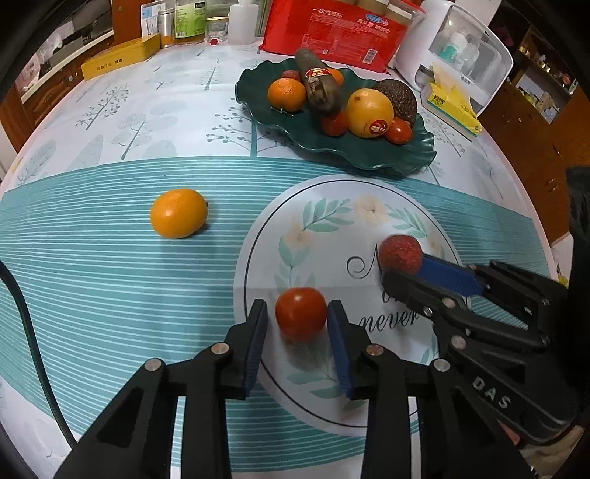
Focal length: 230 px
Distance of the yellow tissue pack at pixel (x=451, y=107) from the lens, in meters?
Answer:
0.297 m
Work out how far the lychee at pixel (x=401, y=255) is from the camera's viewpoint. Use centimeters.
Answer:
12.9 cm
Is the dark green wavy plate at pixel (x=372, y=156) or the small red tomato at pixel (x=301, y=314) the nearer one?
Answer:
The small red tomato
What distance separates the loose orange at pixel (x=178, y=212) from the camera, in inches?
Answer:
4.6 in
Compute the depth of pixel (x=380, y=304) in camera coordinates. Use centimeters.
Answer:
14.4 cm
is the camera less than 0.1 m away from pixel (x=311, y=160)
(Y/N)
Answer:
N
